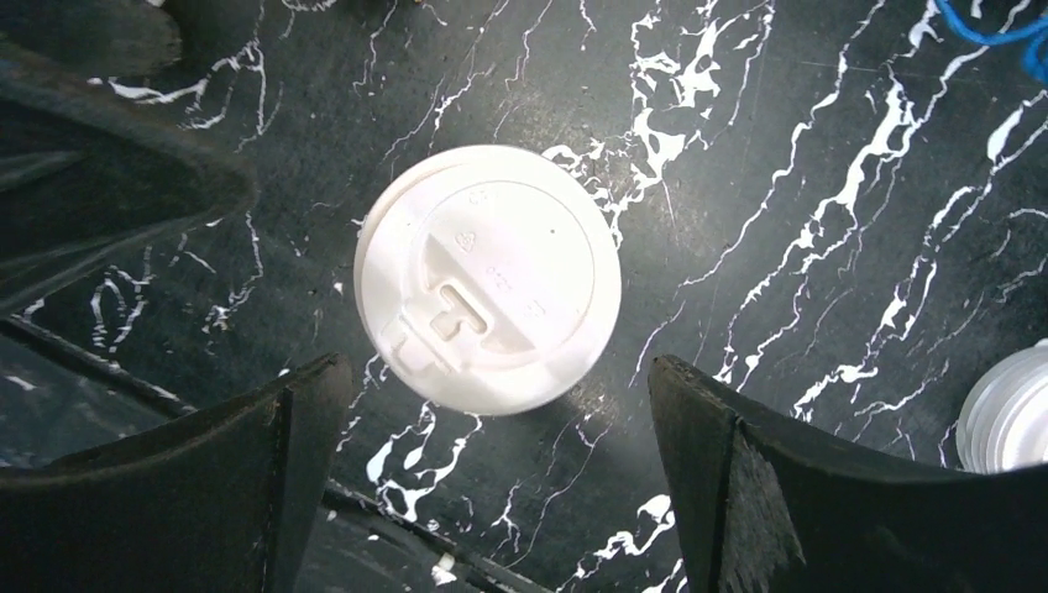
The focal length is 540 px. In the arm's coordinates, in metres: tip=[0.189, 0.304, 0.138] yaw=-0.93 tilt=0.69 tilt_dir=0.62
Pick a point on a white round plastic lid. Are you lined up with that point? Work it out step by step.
White round plastic lid: pixel (490, 281)
Where the gripper would land if it went straight down: (498, 343)
Error right in the picture ≈ -0.002 m
Error up in the picture ≈ 0.020 m
Picture right, in the arm's axes = (cos(yaw), sin(yaw)) = (cos(-0.93), sin(-0.93)) = (0.598, -0.802)
Picture up, in the arm's axes = (-sin(yaw), cos(yaw)) = (0.802, 0.598)
Move = error right × picture right + error up × picture up = -0.002 × (0.598, -0.802) + 0.020 × (0.802, 0.598) = (0.015, 0.014) m
Target = tip + move = (0.189, 0.304) + (0.015, 0.014) = (0.204, 0.318) m
Length of the move = √(0.015² + 0.014²) = 0.021 m
Lined up (within 0.02 m)? 0.021 ≥ 0.02, so no
